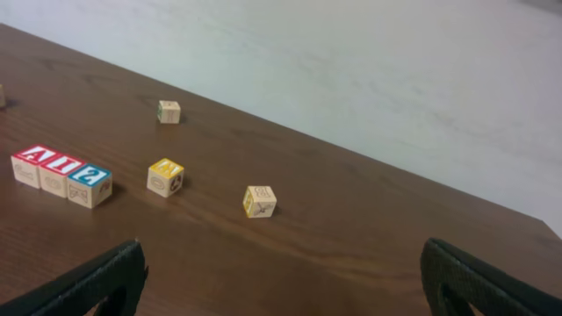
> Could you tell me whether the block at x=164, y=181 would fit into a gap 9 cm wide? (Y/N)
Y
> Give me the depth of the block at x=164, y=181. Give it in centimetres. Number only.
33.1
